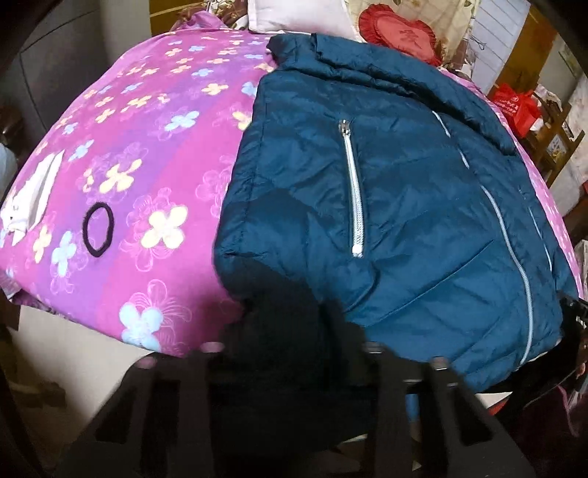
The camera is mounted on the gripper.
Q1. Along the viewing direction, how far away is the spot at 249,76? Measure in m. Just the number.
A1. 0.27

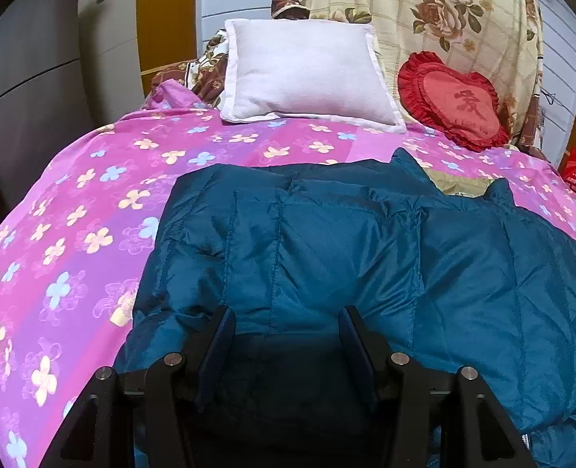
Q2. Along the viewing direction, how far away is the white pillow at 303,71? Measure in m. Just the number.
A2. 0.45

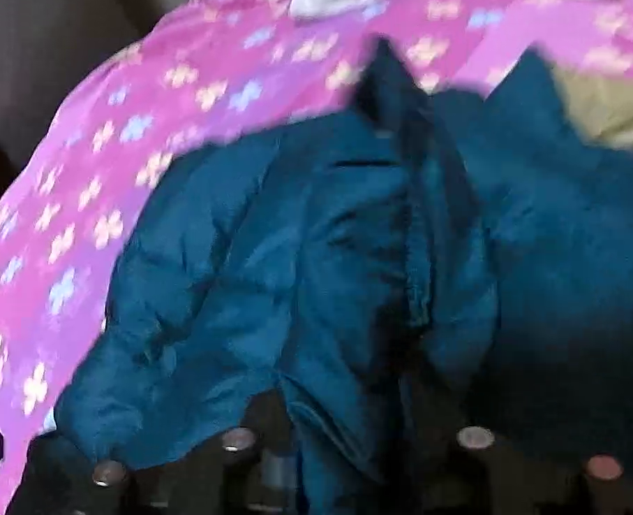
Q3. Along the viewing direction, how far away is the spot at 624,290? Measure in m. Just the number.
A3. 0.14

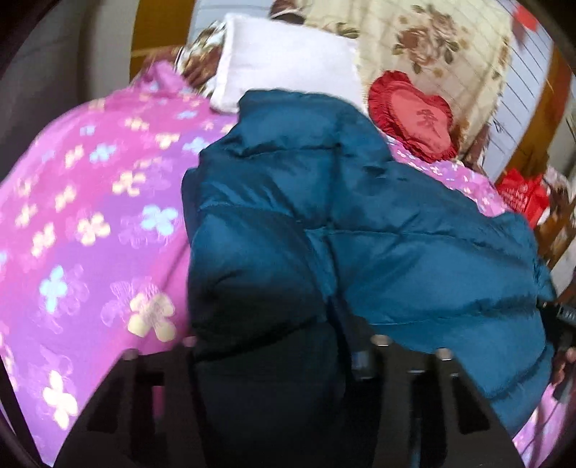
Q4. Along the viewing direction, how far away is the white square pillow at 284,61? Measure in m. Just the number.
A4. 0.39

